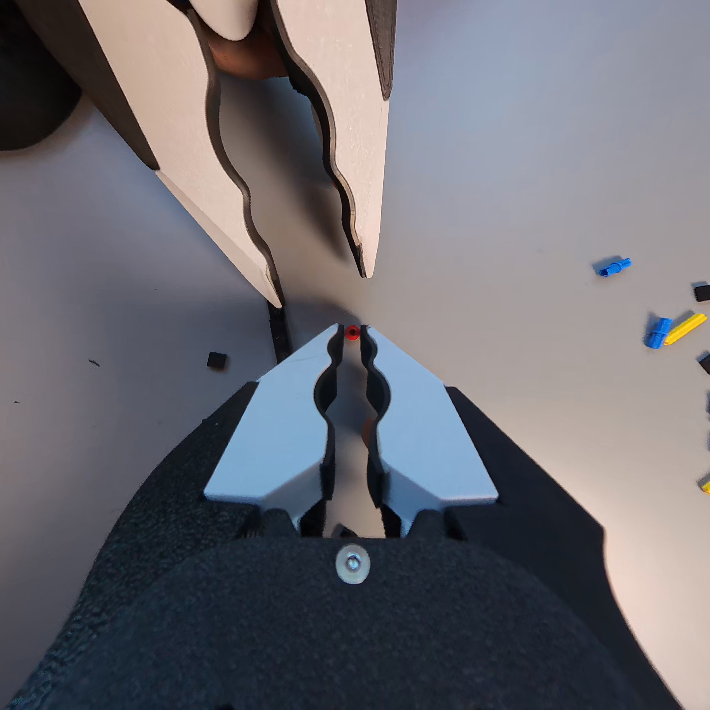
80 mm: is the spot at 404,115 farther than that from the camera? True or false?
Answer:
True
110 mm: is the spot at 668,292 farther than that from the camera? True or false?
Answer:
True
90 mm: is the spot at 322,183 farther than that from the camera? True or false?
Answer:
True
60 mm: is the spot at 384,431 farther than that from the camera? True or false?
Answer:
True
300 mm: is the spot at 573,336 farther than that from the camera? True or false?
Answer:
False
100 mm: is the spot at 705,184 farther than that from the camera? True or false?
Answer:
True
